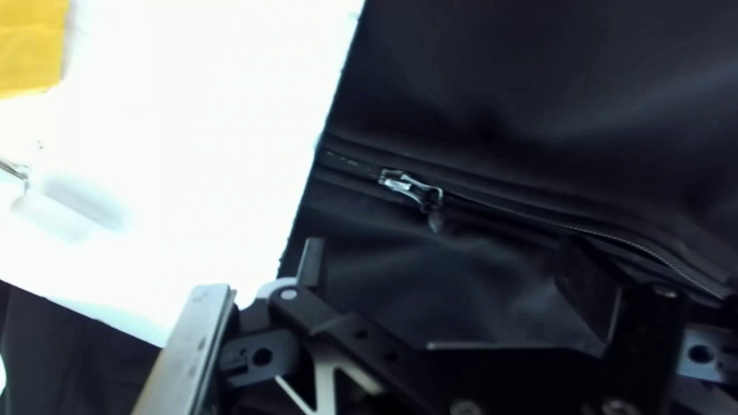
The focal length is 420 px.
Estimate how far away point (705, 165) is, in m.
0.173
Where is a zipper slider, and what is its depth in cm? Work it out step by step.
Location: (395, 179)
Endpoints: (392, 169), (444, 216)
Size in pixels = sqrt((444 - 392)**2 + (216 - 169)**2) = 70 px
Actual size ~ 3.3 cm
Depth = focal length * actual size / size in pixels = 420 * 3.3 / 70 = 19.8 cm
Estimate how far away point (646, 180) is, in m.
0.179
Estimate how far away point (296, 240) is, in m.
0.209
